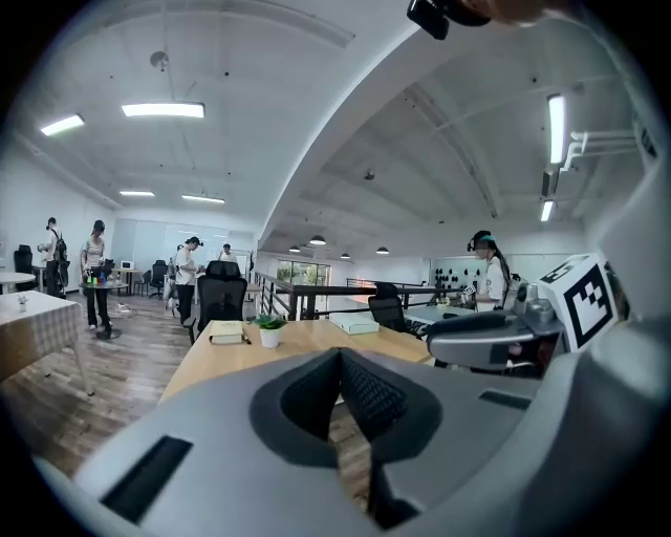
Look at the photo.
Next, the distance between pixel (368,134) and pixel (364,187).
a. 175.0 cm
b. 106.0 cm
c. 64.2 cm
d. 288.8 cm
a. 175.0 cm
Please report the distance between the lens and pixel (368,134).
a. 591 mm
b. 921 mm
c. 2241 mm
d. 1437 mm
c. 2241 mm
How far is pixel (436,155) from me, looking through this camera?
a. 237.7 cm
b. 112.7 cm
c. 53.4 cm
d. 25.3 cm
a. 237.7 cm
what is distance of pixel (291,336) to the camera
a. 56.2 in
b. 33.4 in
b. 33.4 in
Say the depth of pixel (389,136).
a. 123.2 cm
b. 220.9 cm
b. 220.9 cm
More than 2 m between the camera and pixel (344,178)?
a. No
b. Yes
b. Yes
